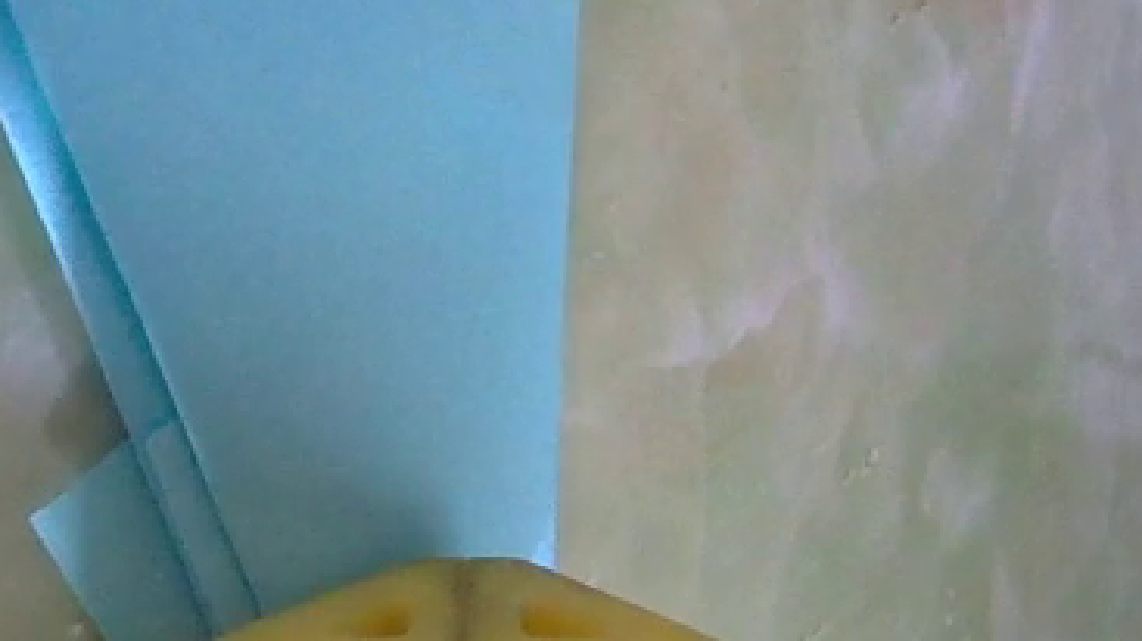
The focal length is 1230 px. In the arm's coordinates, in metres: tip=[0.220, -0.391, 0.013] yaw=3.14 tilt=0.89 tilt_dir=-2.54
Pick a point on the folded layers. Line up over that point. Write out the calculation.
Folded layers: pixel (309, 14)
Where the gripper would land: (459, 548)
Gap right in the image ≈ -0.018 m
Gap up in the image ≈ 0.040 m
Image right, in the arm's axes = (cos(yaw), sin(yaw)) = (cos(3.14), sin(3.14)) = (-1.000, 0.002)
Image up, in the arm's axes = (-sin(yaw), cos(yaw)) = (-0.002, -1.000)
Move = gap right × image right + gap up × image up = -0.018 × (-1.000, 0.002) + 0.040 × (-0.002, -1.000) = (0.018, -0.040) m
Goal = tip + move = (0.220, -0.391) + (0.018, -0.040) = (0.238, -0.431) m
Length of the move = √(0.018² + (-0.040)²) = 0.044 m
Lined up before the move (within 0.02 m)? 0.044 ≥ 0.02, so no
